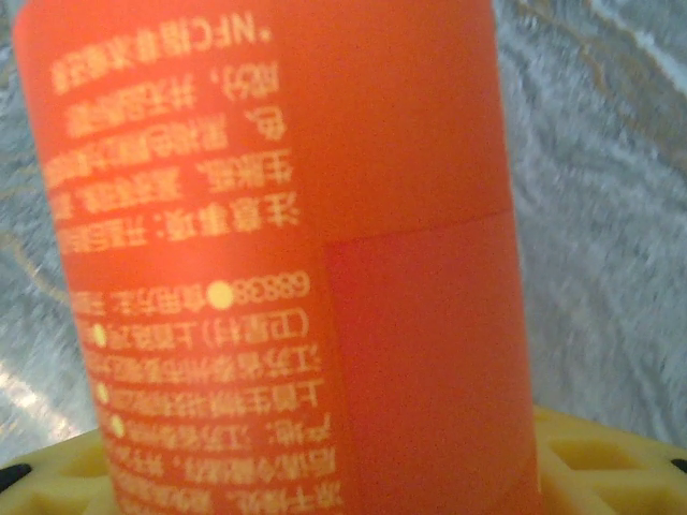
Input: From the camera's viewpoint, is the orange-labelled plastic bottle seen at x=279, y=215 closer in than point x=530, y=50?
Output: yep
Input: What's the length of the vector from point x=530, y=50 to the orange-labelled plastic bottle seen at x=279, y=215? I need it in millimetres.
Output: approx. 80 millimetres
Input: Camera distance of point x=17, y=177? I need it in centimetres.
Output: approx. 9.1 centimetres
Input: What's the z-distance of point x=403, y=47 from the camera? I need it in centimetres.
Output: approx. 4.6 centimetres
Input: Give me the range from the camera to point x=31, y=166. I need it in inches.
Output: approx. 3.6 inches
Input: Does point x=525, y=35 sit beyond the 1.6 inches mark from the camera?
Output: yep
